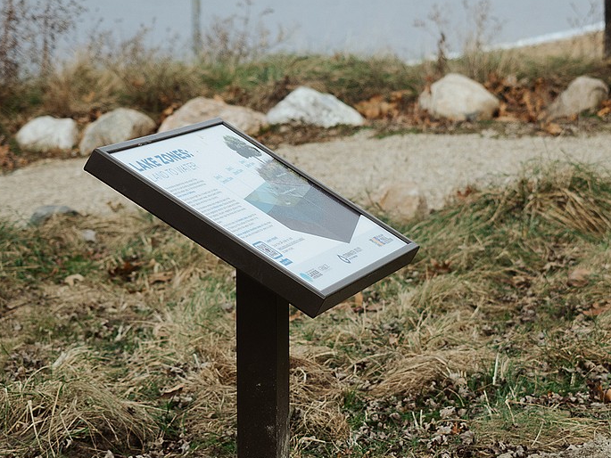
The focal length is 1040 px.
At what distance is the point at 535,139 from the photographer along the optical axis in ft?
30.4

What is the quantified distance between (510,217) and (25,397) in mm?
3523

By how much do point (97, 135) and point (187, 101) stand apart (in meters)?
1.20

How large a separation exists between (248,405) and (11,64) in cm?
912

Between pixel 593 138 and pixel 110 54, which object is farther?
pixel 110 54

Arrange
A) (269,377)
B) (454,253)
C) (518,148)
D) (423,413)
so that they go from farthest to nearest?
(518,148) > (454,253) > (423,413) > (269,377)

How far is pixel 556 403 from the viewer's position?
15.0ft

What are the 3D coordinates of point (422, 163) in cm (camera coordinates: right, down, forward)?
(96, -54, 856)

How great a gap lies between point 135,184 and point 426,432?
6.67 ft

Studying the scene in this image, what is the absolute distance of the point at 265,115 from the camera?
1046cm

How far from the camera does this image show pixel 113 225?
741 cm

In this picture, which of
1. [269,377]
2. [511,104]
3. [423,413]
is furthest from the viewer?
[511,104]

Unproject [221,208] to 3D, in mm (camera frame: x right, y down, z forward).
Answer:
(-241, -57, 3037)

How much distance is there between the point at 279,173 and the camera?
3445 millimetres

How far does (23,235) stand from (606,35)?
22.7ft

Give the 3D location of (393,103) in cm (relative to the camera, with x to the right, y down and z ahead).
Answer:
(92, -130, 1087)

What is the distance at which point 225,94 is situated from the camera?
36.2 feet

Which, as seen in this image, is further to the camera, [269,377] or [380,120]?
[380,120]

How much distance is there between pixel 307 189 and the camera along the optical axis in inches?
136

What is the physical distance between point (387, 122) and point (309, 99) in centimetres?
82

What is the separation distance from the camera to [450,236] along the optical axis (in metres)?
6.57

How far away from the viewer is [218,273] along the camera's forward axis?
6418mm

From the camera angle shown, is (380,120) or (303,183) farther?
(380,120)
